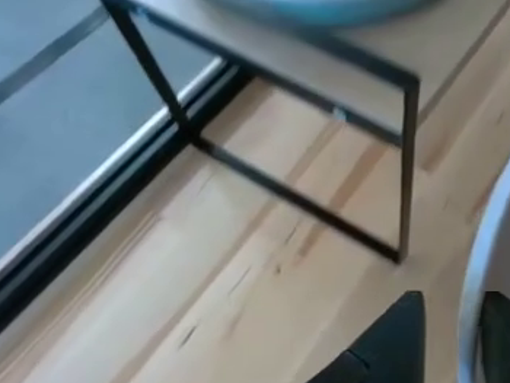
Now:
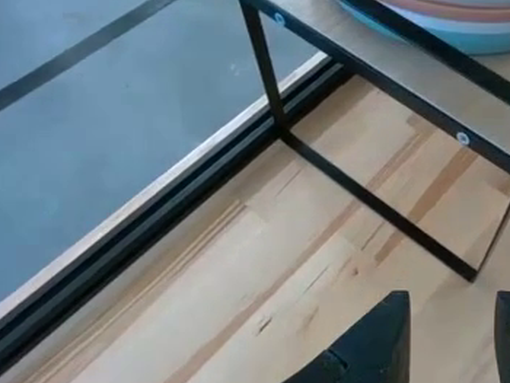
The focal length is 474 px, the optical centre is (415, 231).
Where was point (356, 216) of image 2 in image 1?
[275, 213]
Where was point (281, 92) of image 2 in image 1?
[182, 96]
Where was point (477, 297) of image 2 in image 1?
[405, 279]
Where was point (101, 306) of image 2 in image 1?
[12, 339]
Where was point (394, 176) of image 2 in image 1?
[311, 168]
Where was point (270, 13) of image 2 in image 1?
[134, 10]
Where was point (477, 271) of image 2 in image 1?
[398, 251]
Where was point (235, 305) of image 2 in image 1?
[156, 319]
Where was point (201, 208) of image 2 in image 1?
[113, 225]
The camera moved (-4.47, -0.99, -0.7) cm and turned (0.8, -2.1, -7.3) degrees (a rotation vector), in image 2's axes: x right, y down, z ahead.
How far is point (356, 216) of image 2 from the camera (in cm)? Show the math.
In image 1: (275, 213)
Lens distortion: small
With the camera's turn undone = (275, 213) rotated by (-0.8, 2.1, 7.3) degrees = (297, 203)
Disparity in x = 297 − 356 = -59 px
Pixels from centre = 297 − 415 = -118 px
Depth = (focal length × move right − pixels from centre × move ahead) / disparity = (474 × (-4.47) − (-118) × (-0.7)) / (-59) = (-2118.78 − 82.6) / (-59) = -2201.38 / (-59) = 37.3 cm
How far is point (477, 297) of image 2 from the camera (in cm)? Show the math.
In image 1: (405, 279)
Lens distortion: small
With the camera's turn undone = (405, 279) rotated by (-0.8, 2.1, 7.3) degrees = (416, 285)
Disparity in x = 416 − 477 = -61 px
Pixels from centre = 416 − 415 = 1 px
Depth = (focal length × move right − pixels from centre × move ahead) / disparity = (474 × (-4.47) − 1 × (-0.7)) / (-61) = (-2118.78 − (-0.7)) / (-61) = -2118.08 / (-61) = 34.7 cm
